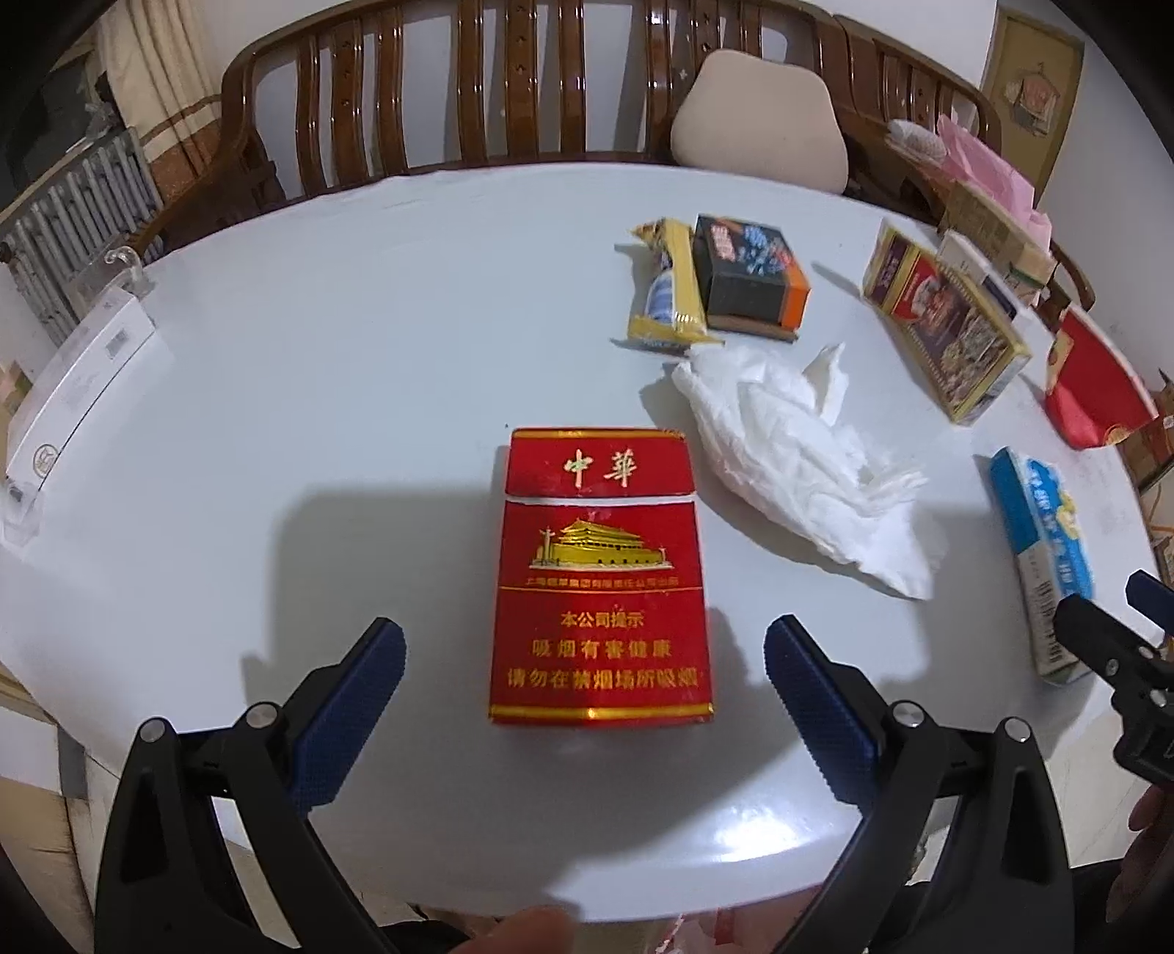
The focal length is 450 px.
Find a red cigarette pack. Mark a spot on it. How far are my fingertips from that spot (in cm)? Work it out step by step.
Where the fingertips would meet: at (582, 611), depth ≈ 13.1 cm
Red cigarette pack: at (601, 601), depth ≈ 11.3 cm
Ahead = object depth - fingertip depth = 11.3 - 13.1 = -1.8 cm
Right of the fingertips ≈ 0.5 cm
Down from the fingertips ≈ -0.7 cm
Distance = sqrt(ahead^2 + right^2 + down^2) = sqrt((-1.8)^2 + 0.5^2 + (-0.7)^2) = 2.0 cm
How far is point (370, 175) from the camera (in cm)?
89.1
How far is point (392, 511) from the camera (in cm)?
15.1
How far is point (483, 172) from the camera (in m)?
0.310
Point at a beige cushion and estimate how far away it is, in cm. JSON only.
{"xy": [780, 130], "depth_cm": 68.0}
